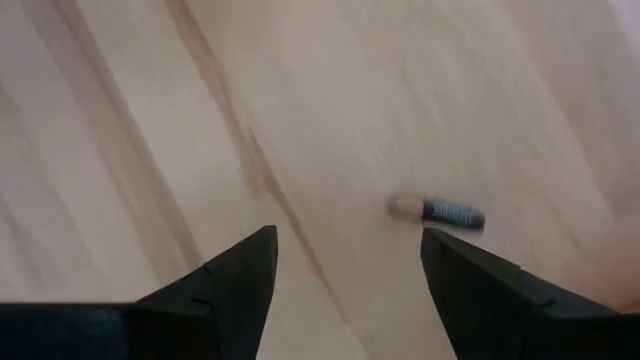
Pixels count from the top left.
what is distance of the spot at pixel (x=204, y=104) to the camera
About 154 mm

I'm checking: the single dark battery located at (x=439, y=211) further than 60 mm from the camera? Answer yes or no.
Yes

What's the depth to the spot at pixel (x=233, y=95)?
About 154 mm

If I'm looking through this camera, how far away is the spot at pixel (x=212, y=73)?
About 154 mm

